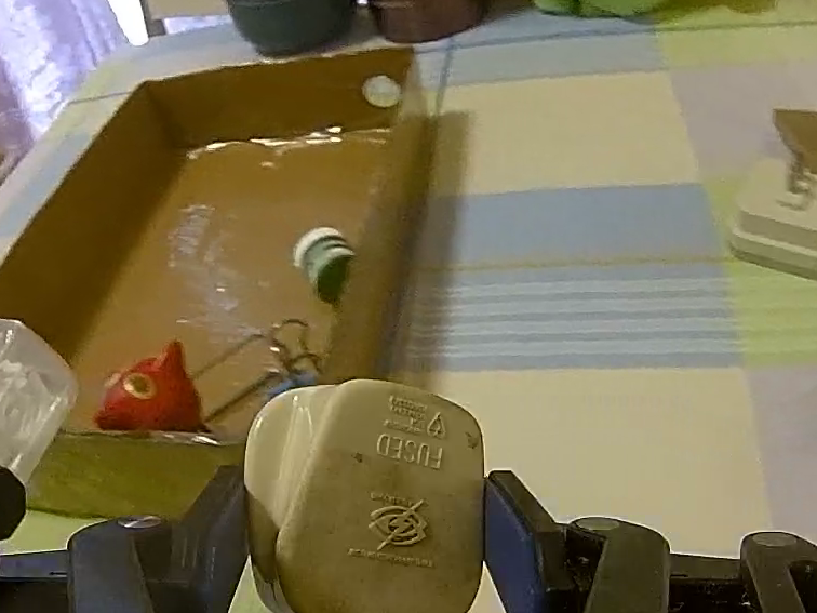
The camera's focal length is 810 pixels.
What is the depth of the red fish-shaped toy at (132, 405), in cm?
34.7
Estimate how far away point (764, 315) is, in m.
0.356
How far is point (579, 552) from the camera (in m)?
0.098
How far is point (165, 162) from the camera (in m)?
0.594
